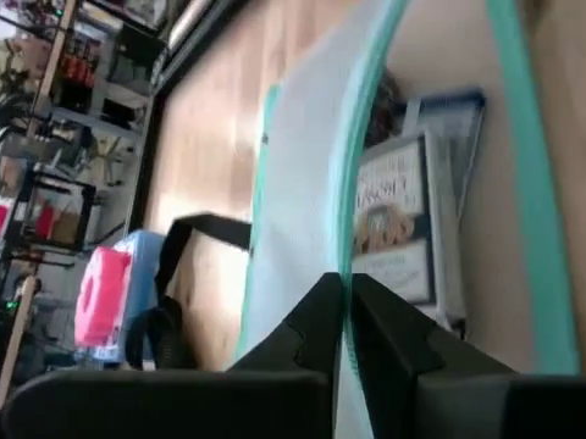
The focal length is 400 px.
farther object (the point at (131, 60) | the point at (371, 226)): point at (131, 60)
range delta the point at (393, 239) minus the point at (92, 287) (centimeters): -31.6
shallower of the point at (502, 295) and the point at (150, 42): point at (502, 295)
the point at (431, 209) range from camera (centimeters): 18.0
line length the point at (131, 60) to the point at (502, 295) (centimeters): 370.8
